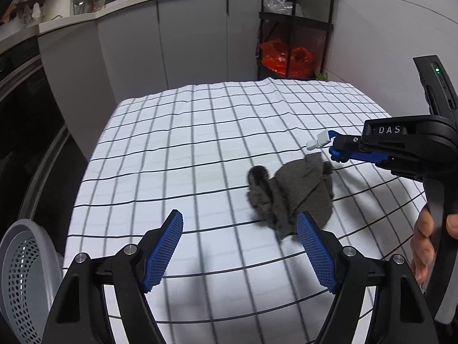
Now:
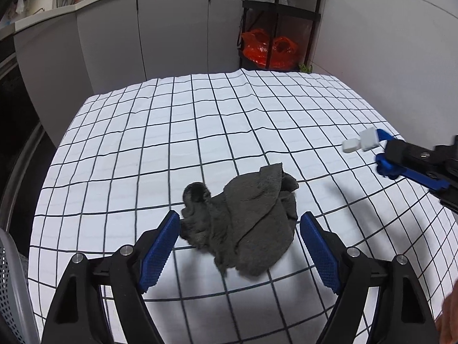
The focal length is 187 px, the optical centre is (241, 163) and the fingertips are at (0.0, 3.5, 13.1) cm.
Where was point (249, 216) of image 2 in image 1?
[302, 189]
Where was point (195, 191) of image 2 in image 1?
[255, 174]
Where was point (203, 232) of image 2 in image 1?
[267, 204]
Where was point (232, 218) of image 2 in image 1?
[287, 193]
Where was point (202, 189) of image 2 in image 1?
[261, 171]
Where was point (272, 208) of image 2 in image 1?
[318, 184]
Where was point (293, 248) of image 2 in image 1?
[333, 218]
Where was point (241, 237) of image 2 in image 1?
[297, 206]
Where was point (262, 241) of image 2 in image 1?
[313, 209]
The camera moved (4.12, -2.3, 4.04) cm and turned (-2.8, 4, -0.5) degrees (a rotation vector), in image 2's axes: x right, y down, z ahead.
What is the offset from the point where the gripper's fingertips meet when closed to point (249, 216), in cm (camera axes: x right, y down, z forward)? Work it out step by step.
Same point in image 1: (302, 189)
Lens distortion: too large to triangulate
Estimated depth ~ 13.7 cm
Right of the camera = (x - centre x) * depth / focal length = (249 - 241) * 13.7 / 187 = 0.6 cm
Down from the camera = (y - centre y) * depth / focal length = (216 - 163) * 13.7 / 187 = 3.9 cm
Offset = (right, down, depth) - fingertips = (0.6, 3.9, 13.7) - (0.0, 3.5, 13.1) = (0.6, 0.4, 0.6) cm
If I closed now, would that point be between the fingertips? maybe
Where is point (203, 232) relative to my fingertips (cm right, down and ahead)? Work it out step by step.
Same point in image 1: (267, 204)
Lens distortion: small
With the camera's turn undone = (267, 204) rotated by (2.8, -4, 0.5) degrees = (253, 194)
Parallax in x = 253 - 203 = 50 px
Pixels from centre = 253 - 241 = 12 px
Depth = (focal length * move right - pixels from centre * move ahead) / parallax = (187 * 4.12 - 12 * 4.04) / 50 = (770.44 - 48.48) / 50 = 721.96 / 50 = 14.4 cm
Right of the camera ~ -3.0 cm
Down from the camera ~ 5.6 cm
Offset = (right, down, depth) - fingertips = (-3.0, 5.6, 14.4) - (0.0, 3.5, 13.1) = (-3.0, 2.1, 1.3) cm
If I closed now, would that point be between the fingertips? no
